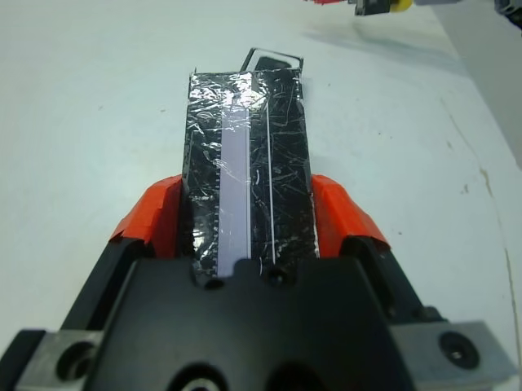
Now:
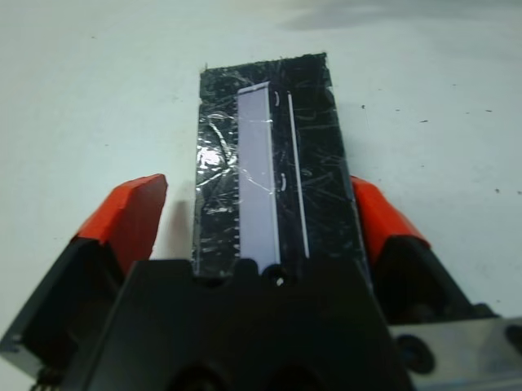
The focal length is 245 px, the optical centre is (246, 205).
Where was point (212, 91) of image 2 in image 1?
moved
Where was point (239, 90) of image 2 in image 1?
moved
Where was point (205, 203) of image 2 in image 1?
moved
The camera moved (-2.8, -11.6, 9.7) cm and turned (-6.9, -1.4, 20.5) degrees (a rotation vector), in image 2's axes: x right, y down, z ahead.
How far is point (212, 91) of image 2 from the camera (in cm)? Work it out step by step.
In image 1: it moved, so can't triangulate
Estimated depth ≈ 11.6 cm
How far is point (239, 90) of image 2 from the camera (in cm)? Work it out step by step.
In image 1: it moved, so can't triangulate
Estimated depth ≈ 11.5 cm
